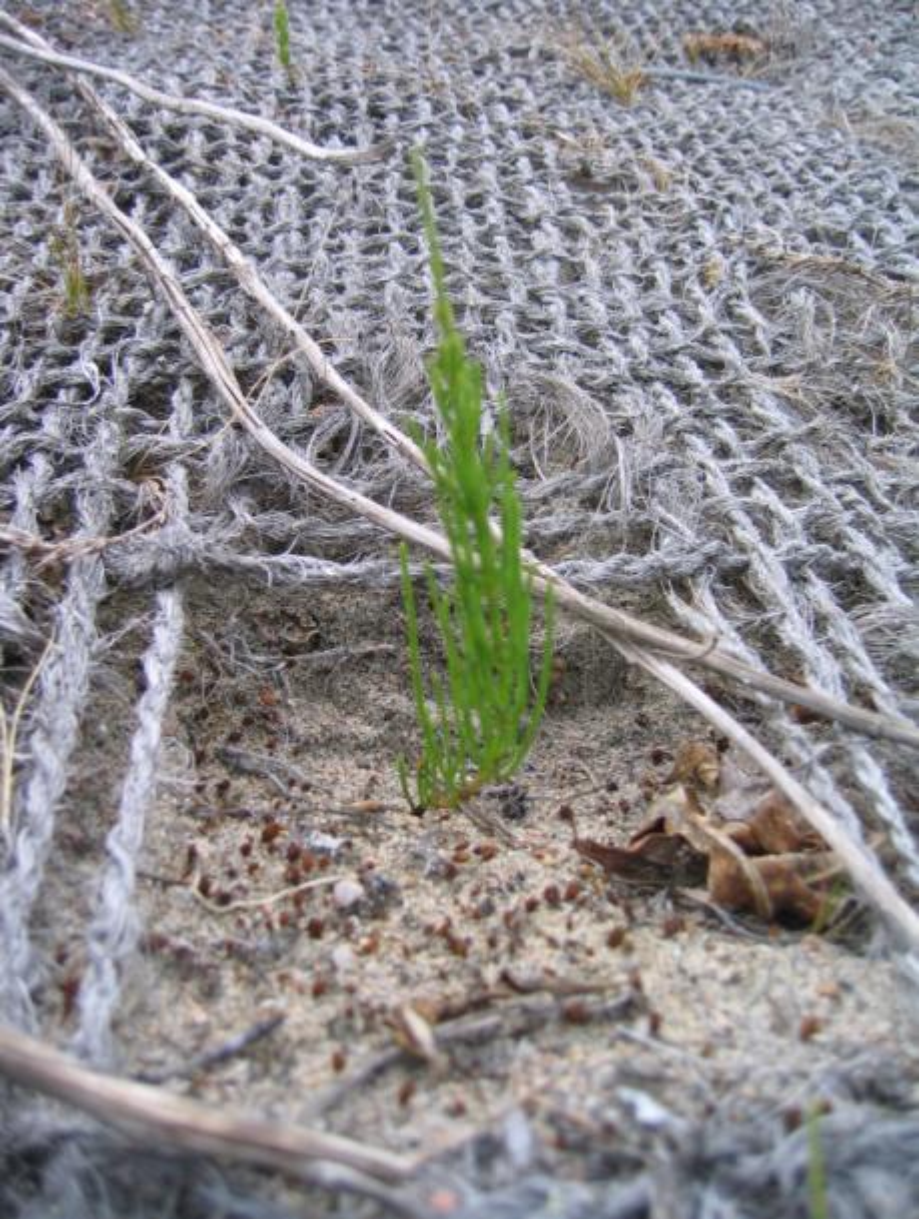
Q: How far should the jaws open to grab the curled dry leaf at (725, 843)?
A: ~1.0 inches
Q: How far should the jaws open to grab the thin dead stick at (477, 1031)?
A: ~0.2 inches
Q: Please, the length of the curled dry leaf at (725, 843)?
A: ~2.2 inches
